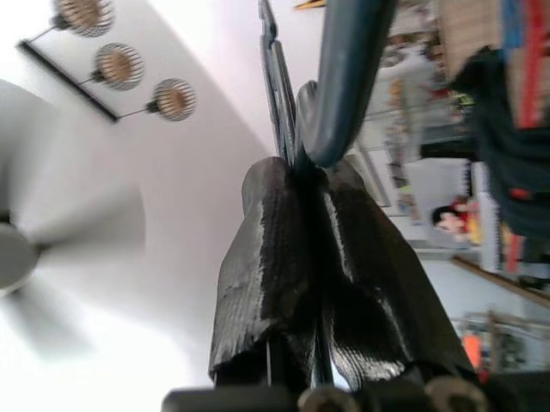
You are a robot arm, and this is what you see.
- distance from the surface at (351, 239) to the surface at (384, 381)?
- 2.5 centimetres
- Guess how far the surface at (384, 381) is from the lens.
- 5.9 centimetres
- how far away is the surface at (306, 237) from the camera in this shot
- 6.4 centimetres
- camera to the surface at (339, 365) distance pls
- 6.3 centimetres
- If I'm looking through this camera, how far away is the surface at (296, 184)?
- 7.7 centimetres
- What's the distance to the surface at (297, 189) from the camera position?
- 7.7 centimetres
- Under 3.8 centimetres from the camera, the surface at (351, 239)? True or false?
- false
